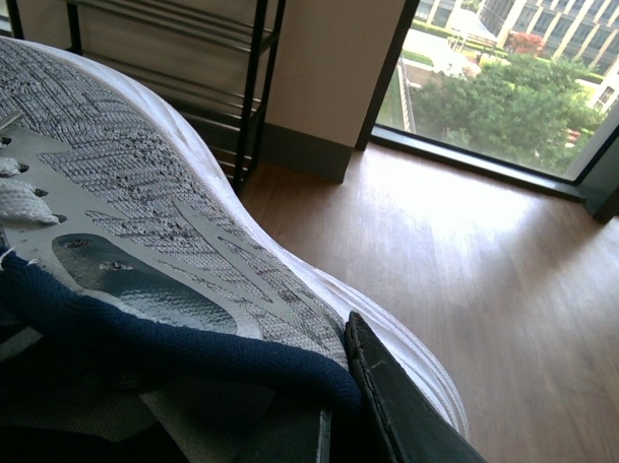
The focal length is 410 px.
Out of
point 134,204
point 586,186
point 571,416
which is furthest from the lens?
point 586,186

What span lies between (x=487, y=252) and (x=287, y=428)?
1.117m

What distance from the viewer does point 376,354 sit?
7.9 centimetres

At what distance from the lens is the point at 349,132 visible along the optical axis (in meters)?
1.054

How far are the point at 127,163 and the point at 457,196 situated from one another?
49.59 inches

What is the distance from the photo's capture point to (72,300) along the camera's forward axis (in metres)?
0.064

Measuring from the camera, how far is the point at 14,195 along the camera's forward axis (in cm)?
8.8

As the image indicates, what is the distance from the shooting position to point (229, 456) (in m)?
0.075

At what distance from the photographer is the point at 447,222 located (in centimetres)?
112.9

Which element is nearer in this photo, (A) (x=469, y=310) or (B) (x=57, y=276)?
(B) (x=57, y=276)

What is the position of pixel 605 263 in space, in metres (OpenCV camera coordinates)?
(0.870, 0.094, 1.186)

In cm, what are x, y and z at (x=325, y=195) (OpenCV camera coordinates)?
(4.3, -9.6, 107.9)

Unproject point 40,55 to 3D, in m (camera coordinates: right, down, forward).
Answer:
(-0.105, -0.069, 0.155)

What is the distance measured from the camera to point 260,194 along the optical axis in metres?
1.000

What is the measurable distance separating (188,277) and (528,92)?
4.540 feet

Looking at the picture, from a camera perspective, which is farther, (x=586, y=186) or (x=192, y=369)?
(x=586, y=186)

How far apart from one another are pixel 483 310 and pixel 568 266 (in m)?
0.423

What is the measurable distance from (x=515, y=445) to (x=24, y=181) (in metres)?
0.806

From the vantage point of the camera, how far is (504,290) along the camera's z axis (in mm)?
965

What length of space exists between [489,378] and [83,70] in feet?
2.676

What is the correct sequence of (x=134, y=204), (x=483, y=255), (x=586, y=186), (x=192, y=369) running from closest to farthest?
(x=192, y=369) < (x=134, y=204) < (x=483, y=255) < (x=586, y=186)

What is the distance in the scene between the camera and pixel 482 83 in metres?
1.204

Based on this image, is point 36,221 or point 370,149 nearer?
point 36,221
